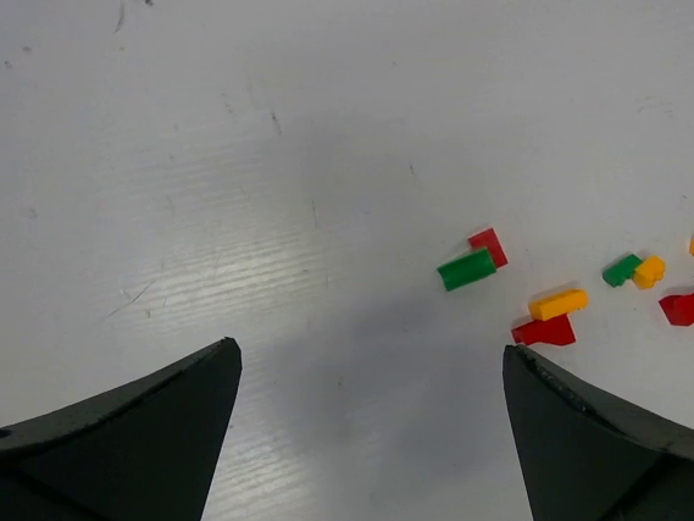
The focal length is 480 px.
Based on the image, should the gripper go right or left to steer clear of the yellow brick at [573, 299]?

left

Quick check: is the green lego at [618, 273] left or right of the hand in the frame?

right

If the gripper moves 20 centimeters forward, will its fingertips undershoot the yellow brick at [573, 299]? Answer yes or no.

no

